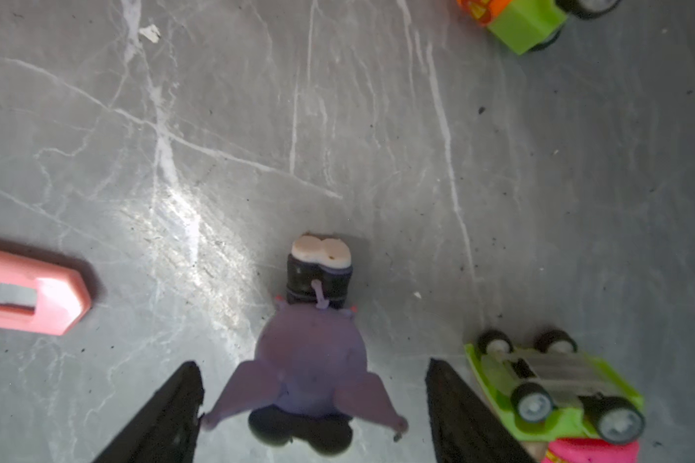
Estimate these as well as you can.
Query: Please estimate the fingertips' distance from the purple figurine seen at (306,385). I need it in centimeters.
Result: 0.4cm.
